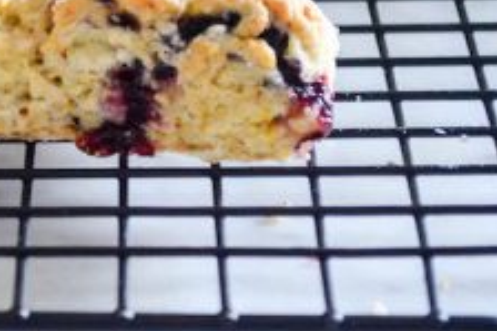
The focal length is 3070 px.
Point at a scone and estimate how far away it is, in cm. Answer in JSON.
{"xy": [92, 21], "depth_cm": 50.3}
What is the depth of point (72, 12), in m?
0.50
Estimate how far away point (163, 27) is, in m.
0.50
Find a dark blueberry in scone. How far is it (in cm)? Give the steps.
Pixel: (132, 112)
Opposite edges: (105, 156), (143, 67)
Size in the image = √((143 - 105)² + (156 - 67)²) = 97 px
Actual size ≈ 1.6 cm
Distance = focal length × actual size / size in the image = 3070 × 1.6 / 97 = 50.6 cm
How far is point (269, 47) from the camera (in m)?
0.50
